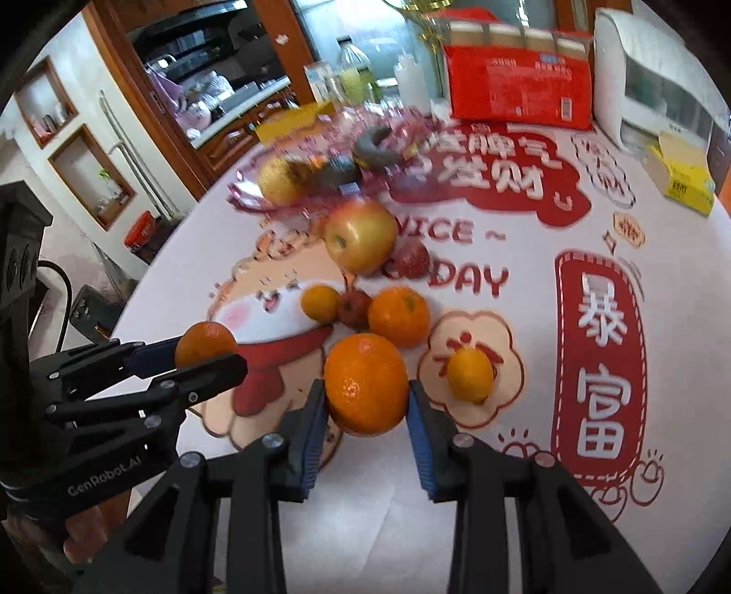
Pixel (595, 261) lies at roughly twenty centimetres from the camera.
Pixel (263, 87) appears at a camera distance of one hundred thirty-three centimetres.
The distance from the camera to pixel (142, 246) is one hundred one centimetres.
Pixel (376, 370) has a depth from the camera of eleven centimetres.
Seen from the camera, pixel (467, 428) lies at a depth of seventeen centimetres.
